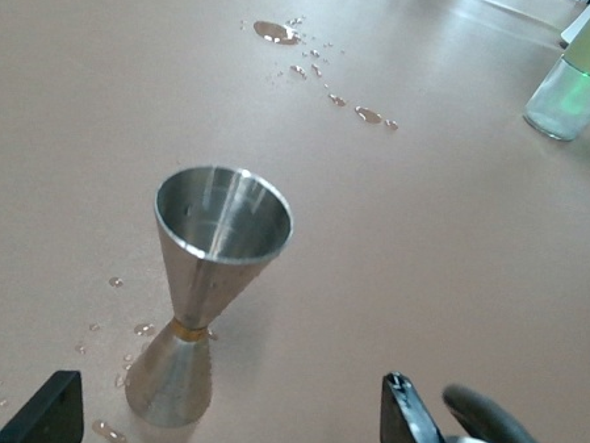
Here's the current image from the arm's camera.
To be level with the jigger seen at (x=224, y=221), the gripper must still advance 3.5cm.
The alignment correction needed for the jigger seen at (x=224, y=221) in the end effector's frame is 0.5cm left and 5.4cm up.
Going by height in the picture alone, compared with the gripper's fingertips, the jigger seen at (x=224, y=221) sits higher.
